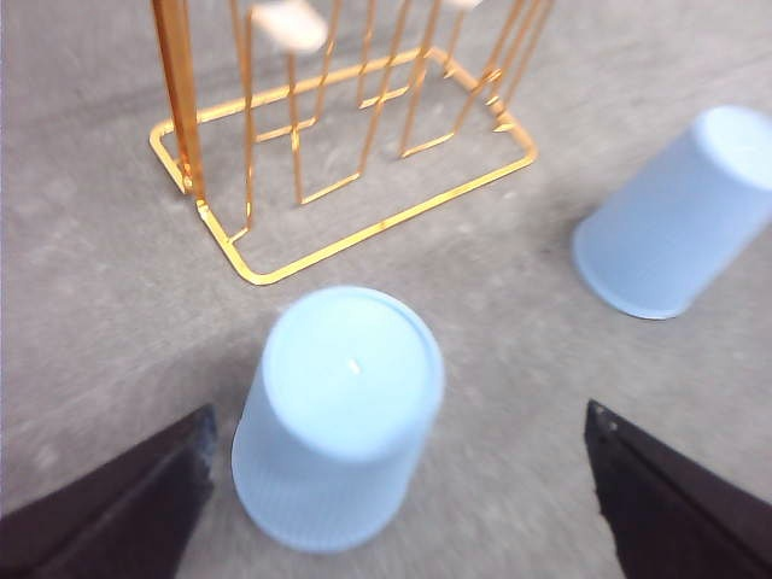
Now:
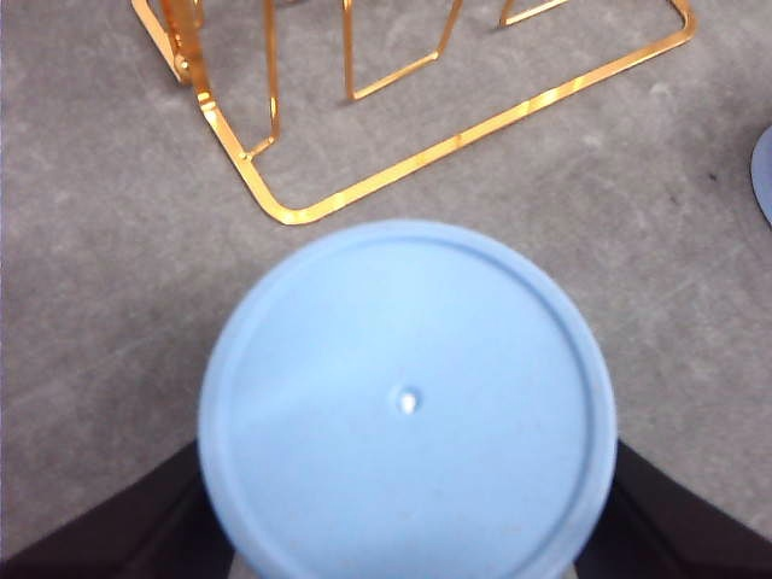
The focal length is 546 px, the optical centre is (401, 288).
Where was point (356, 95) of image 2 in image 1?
[303, 201]
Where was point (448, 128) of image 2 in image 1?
[366, 221]
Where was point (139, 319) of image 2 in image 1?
[154, 346]
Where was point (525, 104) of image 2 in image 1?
[419, 205]
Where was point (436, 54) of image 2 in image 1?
[357, 175]
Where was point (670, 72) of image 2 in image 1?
[518, 184]
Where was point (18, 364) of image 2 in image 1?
[71, 377]
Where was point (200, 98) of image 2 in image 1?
[198, 203]
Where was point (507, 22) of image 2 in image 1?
[405, 153]
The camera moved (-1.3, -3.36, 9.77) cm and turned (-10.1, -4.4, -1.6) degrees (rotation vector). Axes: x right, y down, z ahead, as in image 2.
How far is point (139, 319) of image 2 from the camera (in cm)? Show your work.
In image 1: (154, 346)
Lens distortion: small
With the camera's turn undone = (154, 346) rotated by (10.1, 4.4, 1.6) degrees = (203, 243)
Parallax in y = 243 − 319 = -76 px
Pixels from centre = 243 − 288 = -45 px
Depth = (focal length × move down − pixels from centre × move ahead) ÷ parallax = (546 × (-3.36) − (-45) × 9.77) ÷ (-76) = (-1834.56 − (-439.65)) ÷ (-76) = -1394.91 ÷ (-76) = 18.4 cm
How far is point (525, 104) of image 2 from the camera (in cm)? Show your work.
In image 1: (419, 205)
Lens distortion: small
With the camera's turn undone = (419, 205) rotated by (10.1, 4.4, 1.6) degrees = (467, 103)
Parallax in x = 467 − 525 = -58 px
Pixels from centre = 467 − 401 = 66 px
Depth = (focal length × move right − pixels from centre × move ahead) ÷ parallax = (546 × (-1.3) − 66 × 9.77) ÷ (-58) = (-709.8 − 644.82) ÷ (-58) = -1354.62 ÷ (-58) = 23.4 cm
